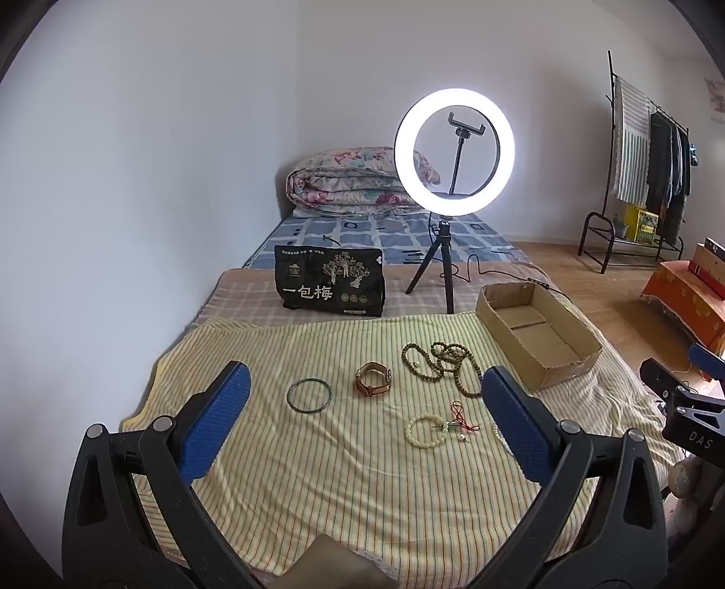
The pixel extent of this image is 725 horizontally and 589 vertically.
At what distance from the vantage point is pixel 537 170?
5.351 ft

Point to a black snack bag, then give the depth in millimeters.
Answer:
(331,281), 581 millimeters

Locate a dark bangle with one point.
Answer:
(309, 395)

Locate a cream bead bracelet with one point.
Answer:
(427, 432)

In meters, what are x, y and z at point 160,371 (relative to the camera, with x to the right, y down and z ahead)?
(-0.382, 0.161, 0.406)

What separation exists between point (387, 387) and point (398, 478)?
14.9 cm

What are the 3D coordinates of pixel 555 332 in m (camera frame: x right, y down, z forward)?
(0.418, 0.101, 0.498)

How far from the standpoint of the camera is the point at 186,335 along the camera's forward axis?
50.5 centimetres

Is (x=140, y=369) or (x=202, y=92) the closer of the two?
(x=140, y=369)

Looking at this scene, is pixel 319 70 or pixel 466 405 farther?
pixel 319 70

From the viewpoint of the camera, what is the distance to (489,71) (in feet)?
4.260

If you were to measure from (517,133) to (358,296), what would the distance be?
179.2 cm

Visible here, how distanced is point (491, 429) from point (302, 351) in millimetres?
349

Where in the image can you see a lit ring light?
(454, 143)

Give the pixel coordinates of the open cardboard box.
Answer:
(571, 362)

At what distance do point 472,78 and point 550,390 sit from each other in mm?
1854

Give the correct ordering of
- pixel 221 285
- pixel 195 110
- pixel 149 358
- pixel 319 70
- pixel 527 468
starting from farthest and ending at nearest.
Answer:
pixel 319 70
pixel 221 285
pixel 195 110
pixel 149 358
pixel 527 468

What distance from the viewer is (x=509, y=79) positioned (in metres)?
1.309

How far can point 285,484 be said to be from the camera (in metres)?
0.275

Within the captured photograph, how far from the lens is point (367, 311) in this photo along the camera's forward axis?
588 mm

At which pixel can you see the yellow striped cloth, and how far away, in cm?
[317,490], 27.3 cm

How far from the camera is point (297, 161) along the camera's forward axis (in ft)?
5.195

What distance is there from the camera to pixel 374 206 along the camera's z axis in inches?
52.36
